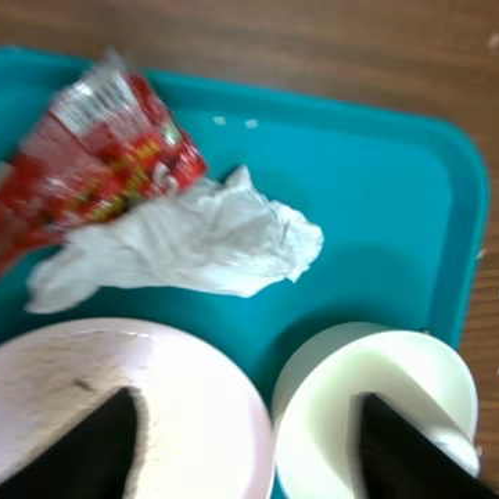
How far off is the white round plate at (15,399) from whoever took this picture? Report lengths in metres.
0.233

How far left/right must the TCP travel to sit in line with the tissue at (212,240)? Report lengths in metres. Count right as positive.
-0.017

Give the two-axis move, ignoring depth, that centers the gripper on the red wrapper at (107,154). Report lengths in metres. Use signs: + is right and down.
(-0.065, -0.021)

The gripper must shift which way to line up with the white round plate at (15,399), left or right?
left

How much further along its pointing direction must the tool tip go to reach the level of the tissue? Report lengths in metres.
0.121

How far forward, along the gripper's axis, is the red wrapper from the tips of the jaws? Report lengths in metres.
0.135

